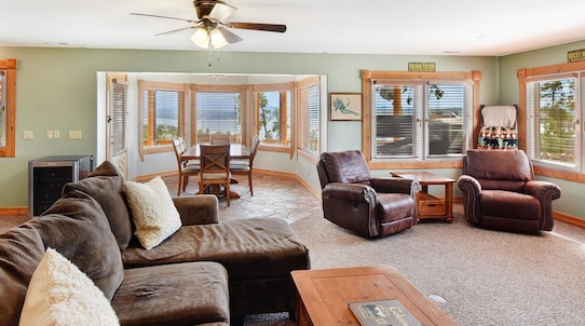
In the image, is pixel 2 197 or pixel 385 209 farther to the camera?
pixel 2 197

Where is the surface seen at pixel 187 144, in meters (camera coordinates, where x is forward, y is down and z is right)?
(9.21, -0.45, -2.50)

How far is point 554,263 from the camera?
368 centimetres

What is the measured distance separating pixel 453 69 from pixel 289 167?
13.2ft

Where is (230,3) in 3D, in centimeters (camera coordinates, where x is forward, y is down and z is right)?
(339, -137, -54)

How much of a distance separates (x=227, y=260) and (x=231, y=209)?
11.1ft

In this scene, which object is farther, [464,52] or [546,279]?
[464,52]

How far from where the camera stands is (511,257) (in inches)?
151

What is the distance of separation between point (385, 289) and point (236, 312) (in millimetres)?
959

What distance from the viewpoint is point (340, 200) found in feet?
15.1

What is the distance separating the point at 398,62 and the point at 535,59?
1.85 meters

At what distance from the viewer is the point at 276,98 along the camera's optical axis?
359 inches

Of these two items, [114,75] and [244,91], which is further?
[244,91]

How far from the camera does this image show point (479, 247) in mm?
4135

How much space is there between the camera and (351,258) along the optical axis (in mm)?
3787

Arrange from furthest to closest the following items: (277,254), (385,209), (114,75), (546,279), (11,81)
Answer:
1. (114,75)
2. (11,81)
3. (385,209)
4. (546,279)
5. (277,254)

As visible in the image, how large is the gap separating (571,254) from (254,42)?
422cm

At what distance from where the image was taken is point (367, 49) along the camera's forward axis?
562cm

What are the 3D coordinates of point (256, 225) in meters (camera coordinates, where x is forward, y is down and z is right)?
(3.03, 0.48, -0.28)

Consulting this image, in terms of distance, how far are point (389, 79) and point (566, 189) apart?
2.79 metres

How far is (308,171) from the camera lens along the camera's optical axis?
7.58 meters

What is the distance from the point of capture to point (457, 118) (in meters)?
6.33

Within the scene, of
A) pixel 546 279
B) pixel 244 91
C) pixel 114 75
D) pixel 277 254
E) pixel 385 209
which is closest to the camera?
pixel 277 254
